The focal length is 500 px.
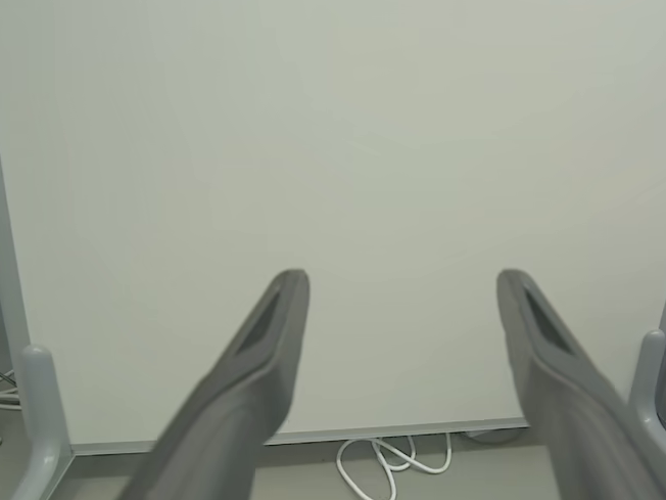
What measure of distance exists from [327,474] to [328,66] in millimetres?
635

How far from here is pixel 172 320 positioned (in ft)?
2.463

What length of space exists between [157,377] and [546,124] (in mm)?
673

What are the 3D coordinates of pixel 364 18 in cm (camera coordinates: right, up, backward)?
(4.0, 28.8, -62.1)

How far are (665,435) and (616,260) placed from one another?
316 millimetres

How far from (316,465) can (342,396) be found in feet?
0.492

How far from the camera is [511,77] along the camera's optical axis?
64.2cm

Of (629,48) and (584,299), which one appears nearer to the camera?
(629,48)

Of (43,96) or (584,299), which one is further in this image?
(584,299)

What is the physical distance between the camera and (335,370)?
0.783 meters

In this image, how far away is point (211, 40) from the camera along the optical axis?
0.631 metres

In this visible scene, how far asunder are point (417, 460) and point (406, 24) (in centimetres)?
69.2

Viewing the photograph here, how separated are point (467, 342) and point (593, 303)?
8.63 inches

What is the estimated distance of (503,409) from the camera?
81.5 cm

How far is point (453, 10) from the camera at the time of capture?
616 millimetres

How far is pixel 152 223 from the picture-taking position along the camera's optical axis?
705 mm

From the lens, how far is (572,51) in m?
0.631

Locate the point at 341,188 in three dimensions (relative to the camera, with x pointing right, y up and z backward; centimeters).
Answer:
(1.4, 8.4, -69.1)

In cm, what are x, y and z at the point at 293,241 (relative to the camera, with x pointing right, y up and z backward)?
(-5.1, 1.1, -71.5)

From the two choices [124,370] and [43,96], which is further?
[124,370]

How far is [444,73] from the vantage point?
641 millimetres
